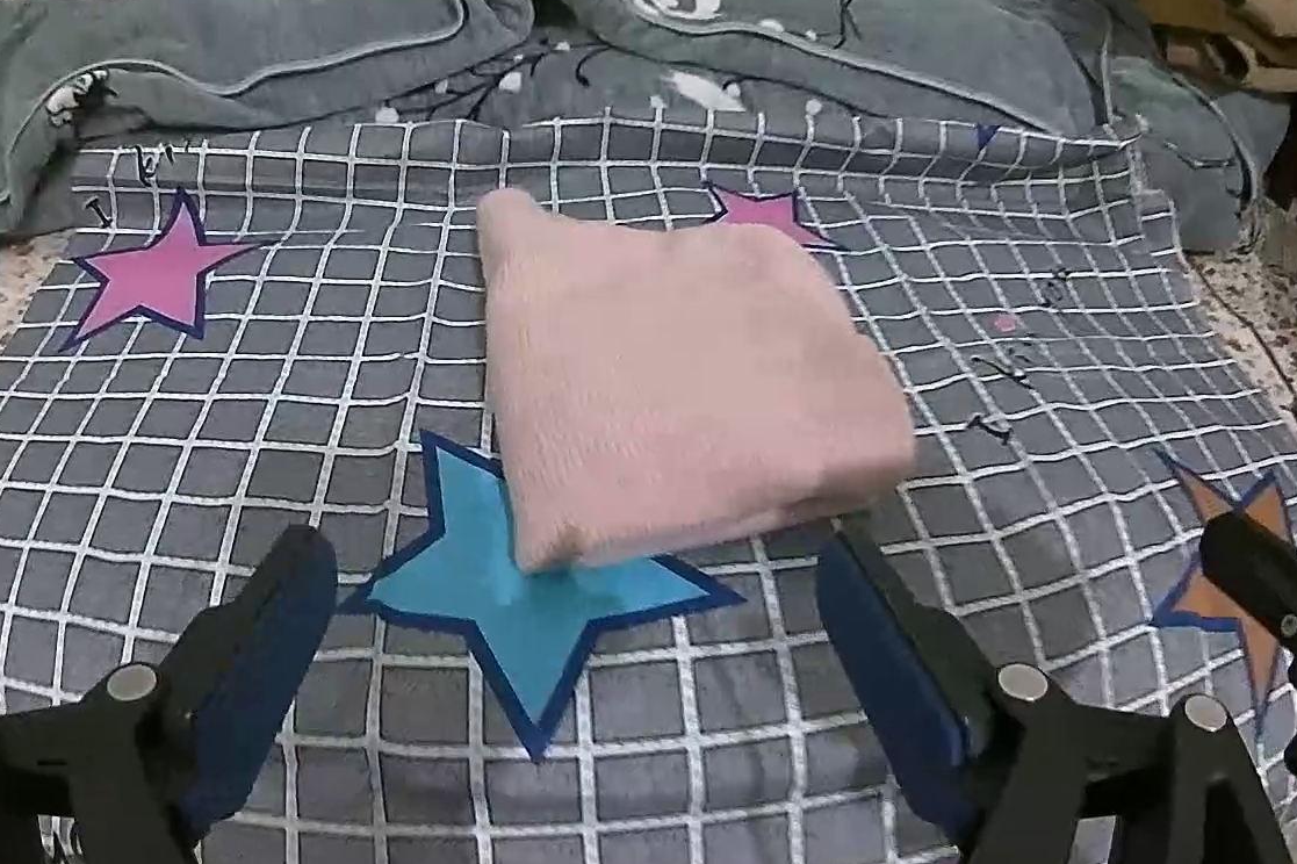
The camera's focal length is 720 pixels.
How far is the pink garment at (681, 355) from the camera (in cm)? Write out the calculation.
Actual span ~ 19.4 cm
Edge pixels: (487, 386), (855, 328)
Span in the image = sqrt((855 - 487)**2 + (386 - 328)**2) = 373 px
Depth = focal length * actual span / span in the image = 720 * 19.4 / 373 = 37.4 cm
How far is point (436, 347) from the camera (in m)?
0.433
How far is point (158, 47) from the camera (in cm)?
54.9
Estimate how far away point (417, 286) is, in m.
0.480
